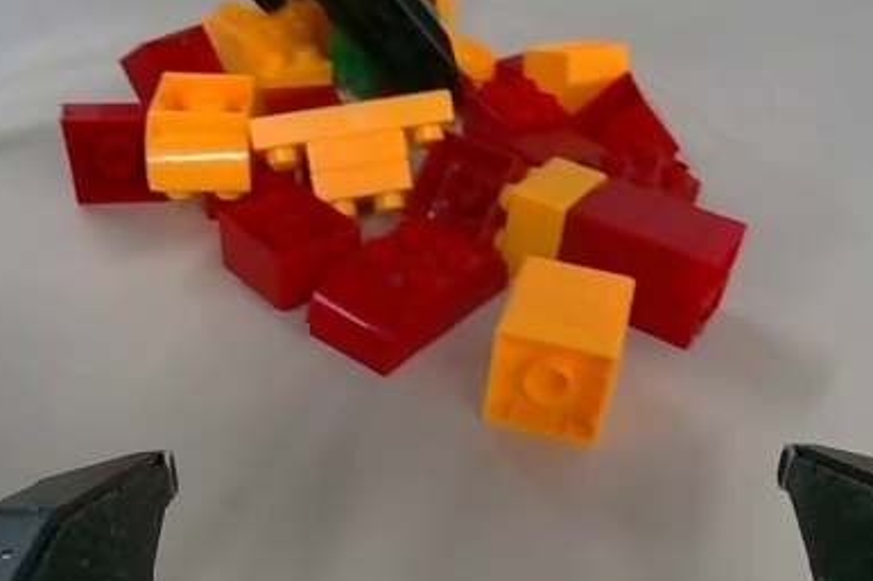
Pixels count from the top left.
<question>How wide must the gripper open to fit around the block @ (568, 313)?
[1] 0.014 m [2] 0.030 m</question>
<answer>[2]</answer>
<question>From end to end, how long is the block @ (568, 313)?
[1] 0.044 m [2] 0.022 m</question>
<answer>[1]</answer>
